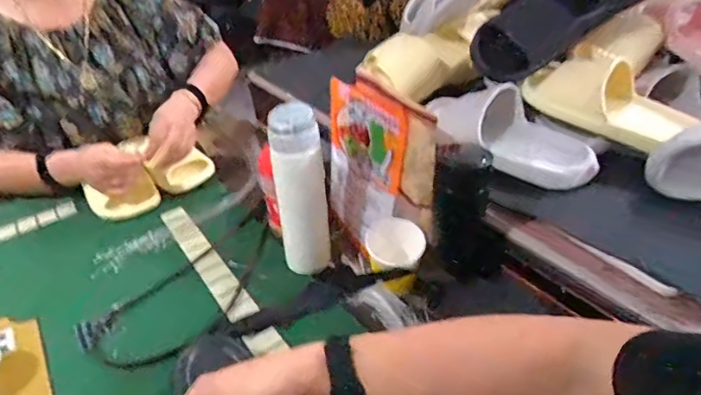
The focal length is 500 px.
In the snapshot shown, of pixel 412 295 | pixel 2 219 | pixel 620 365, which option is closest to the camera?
pixel 620 365

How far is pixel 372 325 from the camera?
0.609 m

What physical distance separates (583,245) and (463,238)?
0.430ft

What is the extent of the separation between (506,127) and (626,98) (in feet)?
0.530

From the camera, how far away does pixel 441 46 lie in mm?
887

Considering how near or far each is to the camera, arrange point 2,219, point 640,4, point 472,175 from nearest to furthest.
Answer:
1. point 472,175
2. point 640,4
3. point 2,219

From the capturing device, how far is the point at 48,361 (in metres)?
0.600

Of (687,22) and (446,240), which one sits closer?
(446,240)

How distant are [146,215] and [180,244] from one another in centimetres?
10.0

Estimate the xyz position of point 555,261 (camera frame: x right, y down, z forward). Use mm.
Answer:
(225, 70, 542)

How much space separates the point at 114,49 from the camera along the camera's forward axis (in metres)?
0.943

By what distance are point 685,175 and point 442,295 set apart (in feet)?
1.025

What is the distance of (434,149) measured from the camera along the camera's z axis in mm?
550

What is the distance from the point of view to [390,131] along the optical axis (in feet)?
1.990

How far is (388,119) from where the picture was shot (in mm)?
604

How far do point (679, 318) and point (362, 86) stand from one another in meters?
0.420

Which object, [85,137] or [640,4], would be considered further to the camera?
[85,137]

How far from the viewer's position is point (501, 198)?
62.1 cm

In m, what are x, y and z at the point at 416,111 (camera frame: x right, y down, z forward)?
(0.074, -0.097, 0.555)

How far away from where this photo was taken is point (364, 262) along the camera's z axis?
0.643 m

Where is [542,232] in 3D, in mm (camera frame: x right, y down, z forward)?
(219, 40, 563)

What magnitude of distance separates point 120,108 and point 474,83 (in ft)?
2.205

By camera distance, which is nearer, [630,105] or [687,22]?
[630,105]
